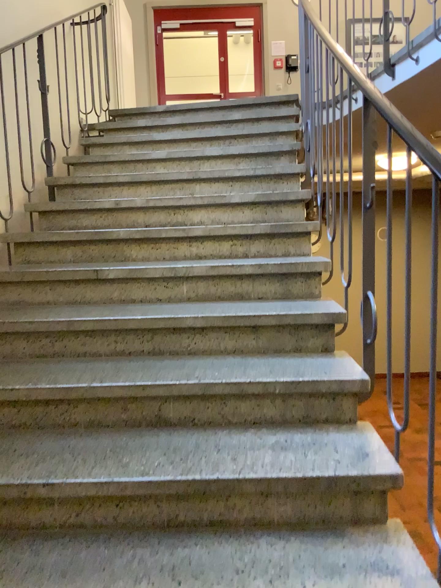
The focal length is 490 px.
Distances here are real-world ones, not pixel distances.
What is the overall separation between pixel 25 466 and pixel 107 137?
2848 millimetres

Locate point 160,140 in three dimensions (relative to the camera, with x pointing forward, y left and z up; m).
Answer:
(3.59, 0.43, 1.08)

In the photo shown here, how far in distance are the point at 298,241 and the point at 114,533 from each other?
4.99 ft

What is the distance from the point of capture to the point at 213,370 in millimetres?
1703

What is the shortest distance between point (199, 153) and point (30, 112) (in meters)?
1.09

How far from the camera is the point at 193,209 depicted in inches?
105

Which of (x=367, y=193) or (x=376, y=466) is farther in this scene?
(x=367, y=193)

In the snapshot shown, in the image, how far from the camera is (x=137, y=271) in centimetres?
225

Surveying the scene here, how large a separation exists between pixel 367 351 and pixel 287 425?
0.36m

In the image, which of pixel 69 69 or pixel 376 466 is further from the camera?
pixel 69 69

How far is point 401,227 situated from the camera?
1.34m

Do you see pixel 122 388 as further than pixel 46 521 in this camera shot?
Yes

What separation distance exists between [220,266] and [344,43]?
2.24 metres

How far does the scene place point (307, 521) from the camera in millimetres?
1351

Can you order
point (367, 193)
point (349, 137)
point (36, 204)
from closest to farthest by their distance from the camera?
point (367, 193) < point (349, 137) < point (36, 204)

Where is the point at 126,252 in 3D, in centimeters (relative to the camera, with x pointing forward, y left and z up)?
(247, 47, 18)

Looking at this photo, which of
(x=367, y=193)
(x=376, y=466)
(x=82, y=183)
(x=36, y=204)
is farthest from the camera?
(x=82, y=183)

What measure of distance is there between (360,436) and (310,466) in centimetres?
26

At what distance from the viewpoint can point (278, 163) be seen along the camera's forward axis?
3.12 metres

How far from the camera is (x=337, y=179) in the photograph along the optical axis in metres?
1.98

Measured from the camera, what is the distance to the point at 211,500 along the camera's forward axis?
135 cm

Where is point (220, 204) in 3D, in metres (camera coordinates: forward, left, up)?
(2.69, -0.01, 0.46)

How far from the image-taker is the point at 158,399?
1.62m
